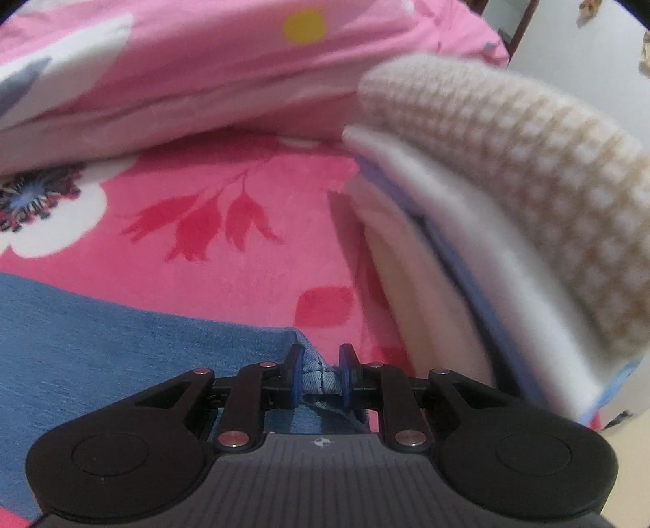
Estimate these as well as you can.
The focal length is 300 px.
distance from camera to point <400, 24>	29.5 cm.
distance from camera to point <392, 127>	20.9 cm.
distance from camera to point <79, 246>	18.7 cm.
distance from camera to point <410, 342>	21.6 cm.
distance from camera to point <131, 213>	22.9 cm.
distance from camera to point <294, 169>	35.1 cm.
